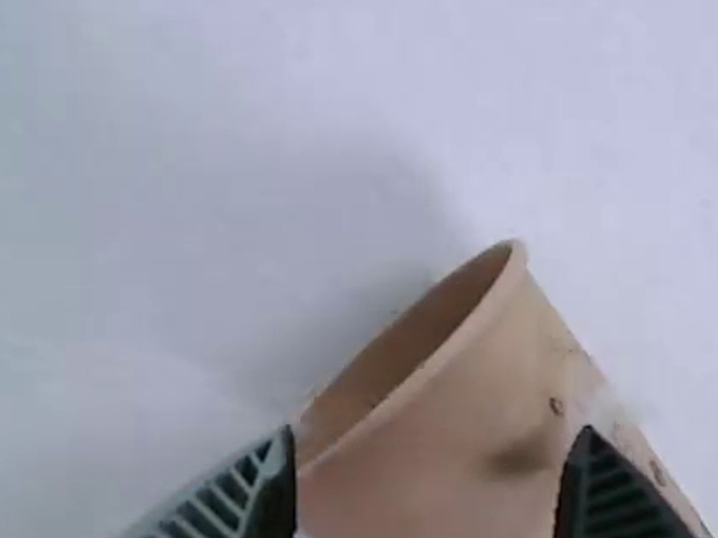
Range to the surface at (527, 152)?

Estimated at 19.3 cm.

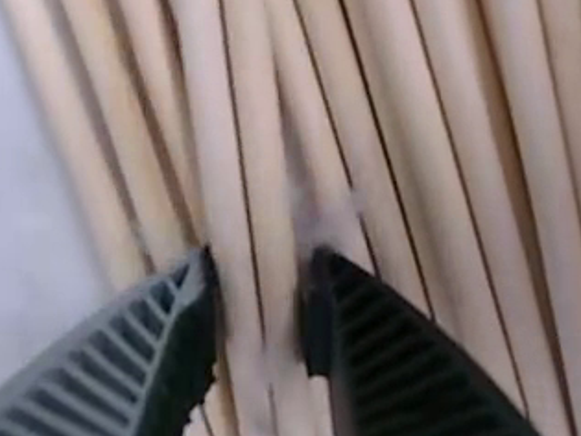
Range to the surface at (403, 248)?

Estimated at 12.5 cm.

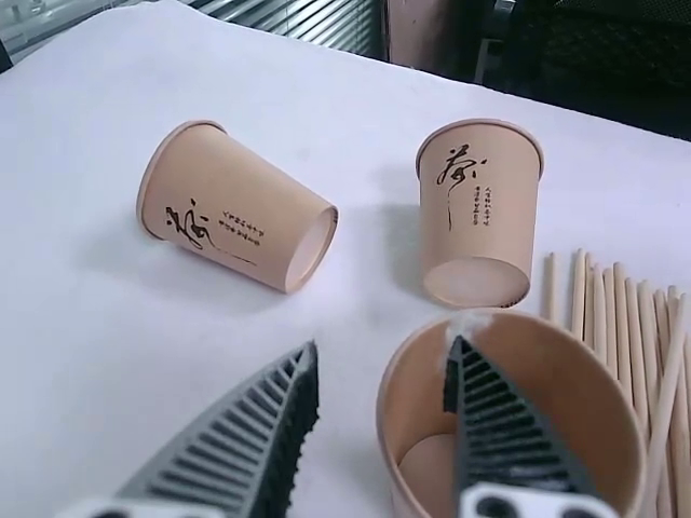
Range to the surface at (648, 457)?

Estimated at 21.4 cm.

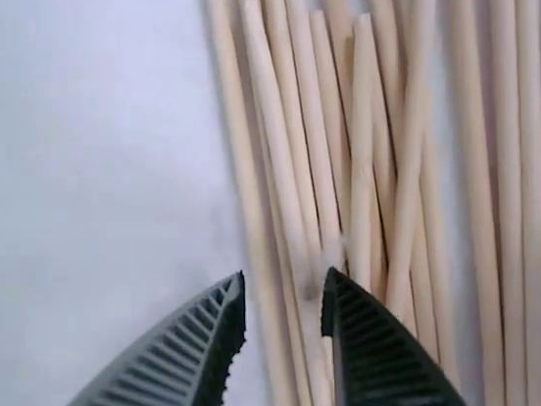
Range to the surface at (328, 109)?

Estimated at 13.5 cm.

